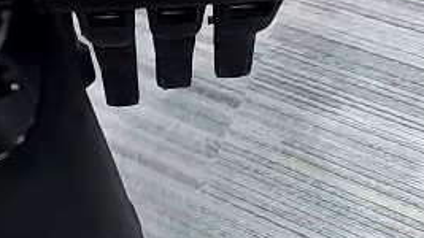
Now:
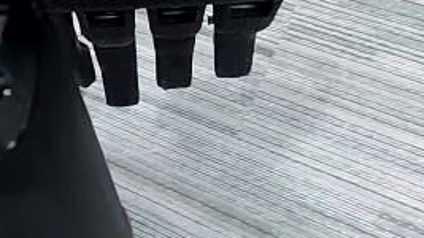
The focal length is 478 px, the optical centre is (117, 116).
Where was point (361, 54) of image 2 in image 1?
[326, 107]
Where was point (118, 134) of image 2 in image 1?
hidden
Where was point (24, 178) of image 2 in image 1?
on the gripper
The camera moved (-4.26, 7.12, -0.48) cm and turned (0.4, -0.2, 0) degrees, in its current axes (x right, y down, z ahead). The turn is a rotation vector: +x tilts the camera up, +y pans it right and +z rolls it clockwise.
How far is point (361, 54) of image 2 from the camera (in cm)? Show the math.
In image 1: (326, 107)
Lens distortion: small
Corrected for the turn = (326, 107) rotated by (-0.4, 0.2, 0) degrees = (328, 110)
Disparity in y = 110 − 54 = 56 px
Pixels from centre = 110 − 116 = -6 px
Depth = (focal length × move down − pixels from centre × move ahead) / disparity = (478 × 7.12 − (-6) × (-0.48)) / 56 = (3403.36 − 2.88) / 56 = 3400.48 / 56 = 60.7 cm
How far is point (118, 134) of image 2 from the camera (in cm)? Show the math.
In image 1: hidden, so can't triangulate
Depth ≈ 64.3 cm
